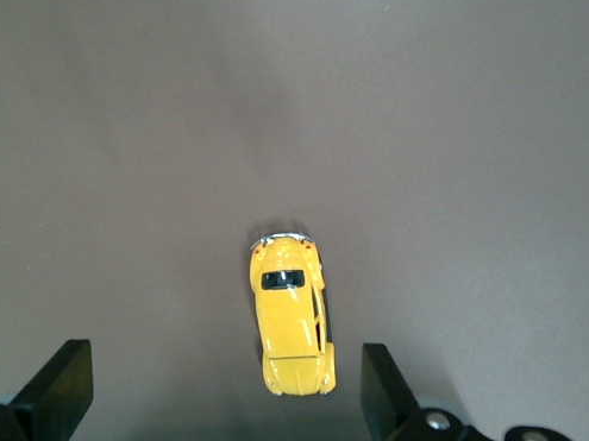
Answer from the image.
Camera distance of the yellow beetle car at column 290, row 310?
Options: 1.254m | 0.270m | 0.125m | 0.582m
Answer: 0.270m
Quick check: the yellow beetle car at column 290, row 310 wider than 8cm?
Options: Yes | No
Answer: No
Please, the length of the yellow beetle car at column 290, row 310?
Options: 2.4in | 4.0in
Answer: 4.0in
